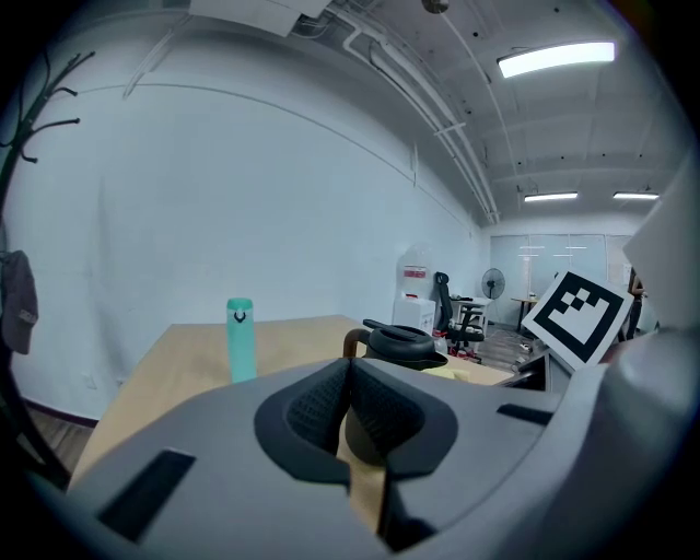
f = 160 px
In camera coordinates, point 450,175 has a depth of 261.1 centimetres.
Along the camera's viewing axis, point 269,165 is 85.7 centimetres out.
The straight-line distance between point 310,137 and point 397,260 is 131.9 centimetres.
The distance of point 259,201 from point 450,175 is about 334.2 centimetres.
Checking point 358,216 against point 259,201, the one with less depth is point 259,201.
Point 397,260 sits 162.3 centimetres from the camera.
